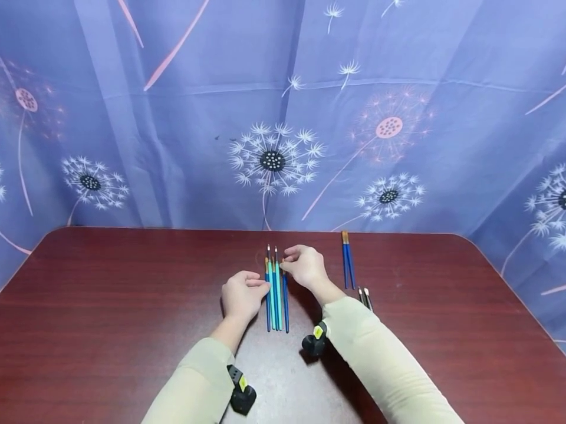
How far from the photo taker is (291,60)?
0.39m

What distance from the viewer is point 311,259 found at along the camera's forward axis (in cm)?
52.0

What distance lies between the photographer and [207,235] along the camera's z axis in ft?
2.14

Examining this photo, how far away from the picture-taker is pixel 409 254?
2.195 ft

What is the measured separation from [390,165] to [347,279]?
26.4cm

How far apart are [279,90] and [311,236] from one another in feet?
1.28

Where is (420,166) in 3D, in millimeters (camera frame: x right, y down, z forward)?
(263, -97, 581)

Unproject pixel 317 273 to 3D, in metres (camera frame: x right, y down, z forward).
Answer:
(0.059, 0.119, 0.499)

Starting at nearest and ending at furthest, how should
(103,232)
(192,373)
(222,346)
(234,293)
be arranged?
(192,373) < (222,346) < (234,293) < (103,232)

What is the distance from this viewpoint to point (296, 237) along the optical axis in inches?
26.94

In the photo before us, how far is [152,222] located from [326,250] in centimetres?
40.9

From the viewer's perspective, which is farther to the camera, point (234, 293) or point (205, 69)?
point (234, 293)

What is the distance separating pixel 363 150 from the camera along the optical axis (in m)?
0.54

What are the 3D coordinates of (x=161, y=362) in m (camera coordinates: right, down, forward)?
(-0.189, 0.262, 0.417)

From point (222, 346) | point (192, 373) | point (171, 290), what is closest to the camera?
point (192, 373)

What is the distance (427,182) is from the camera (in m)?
0.62

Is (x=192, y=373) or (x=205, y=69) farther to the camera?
(x=205, y=69)

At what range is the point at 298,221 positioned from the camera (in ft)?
2.19

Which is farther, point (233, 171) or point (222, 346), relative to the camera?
point (233, 171)

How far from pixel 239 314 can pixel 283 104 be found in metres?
0.37

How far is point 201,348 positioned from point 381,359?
23.2 centimetres

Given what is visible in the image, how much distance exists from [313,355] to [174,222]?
417 millimetres

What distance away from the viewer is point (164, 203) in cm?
58.5
